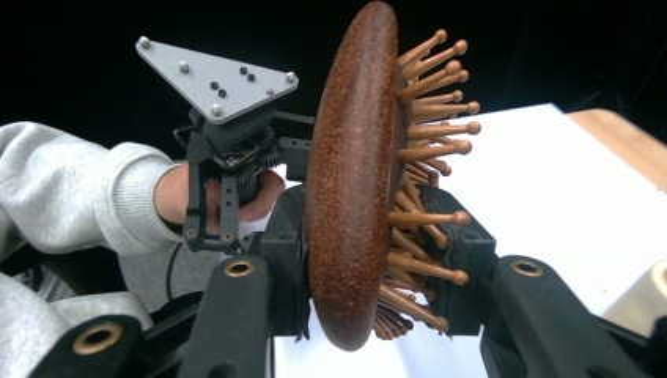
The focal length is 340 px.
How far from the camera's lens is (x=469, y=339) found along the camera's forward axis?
0.285 meters

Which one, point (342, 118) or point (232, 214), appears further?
point (232, 214)

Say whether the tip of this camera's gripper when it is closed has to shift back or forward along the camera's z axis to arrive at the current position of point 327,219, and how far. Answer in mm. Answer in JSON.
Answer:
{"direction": "back", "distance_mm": 46}

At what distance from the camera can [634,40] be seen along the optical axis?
1084 mm

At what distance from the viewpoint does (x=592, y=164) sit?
0.426m

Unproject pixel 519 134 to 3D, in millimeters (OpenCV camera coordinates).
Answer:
(264, -76, 480)

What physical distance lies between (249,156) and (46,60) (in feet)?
3.353

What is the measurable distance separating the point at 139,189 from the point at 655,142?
65.0 centimetres

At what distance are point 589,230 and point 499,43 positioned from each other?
2.980 feet

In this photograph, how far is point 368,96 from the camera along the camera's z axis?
6.8 centimetres

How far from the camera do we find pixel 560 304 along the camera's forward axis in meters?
0.059

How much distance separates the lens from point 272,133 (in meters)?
0.255

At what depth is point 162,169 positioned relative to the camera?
1.064 ft

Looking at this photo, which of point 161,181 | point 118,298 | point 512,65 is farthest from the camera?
point 512,65

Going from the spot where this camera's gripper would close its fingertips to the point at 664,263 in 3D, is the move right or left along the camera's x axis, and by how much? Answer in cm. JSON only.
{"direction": "right", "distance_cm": 18.7}

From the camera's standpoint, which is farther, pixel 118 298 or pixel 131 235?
pixel 118 298

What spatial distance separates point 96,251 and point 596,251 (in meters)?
0.631

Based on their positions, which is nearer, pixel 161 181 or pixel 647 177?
pixel 161 181

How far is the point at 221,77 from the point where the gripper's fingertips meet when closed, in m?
0.146

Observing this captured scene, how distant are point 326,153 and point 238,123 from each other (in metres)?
0.176

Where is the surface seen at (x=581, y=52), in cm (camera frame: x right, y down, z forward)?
(84.1, -46.0, 114.9)

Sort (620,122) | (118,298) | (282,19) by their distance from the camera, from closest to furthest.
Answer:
(118,298), (620,122), (282,19)

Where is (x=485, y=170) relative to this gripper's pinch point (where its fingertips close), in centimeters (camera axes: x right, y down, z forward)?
(18.3, -2.9, 31.9)

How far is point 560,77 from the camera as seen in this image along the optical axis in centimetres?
121.0

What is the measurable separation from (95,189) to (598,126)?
665 millimetres

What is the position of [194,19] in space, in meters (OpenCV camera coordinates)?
(-0.363, -0.442, 0.890)

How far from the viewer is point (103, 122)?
107.8 cm
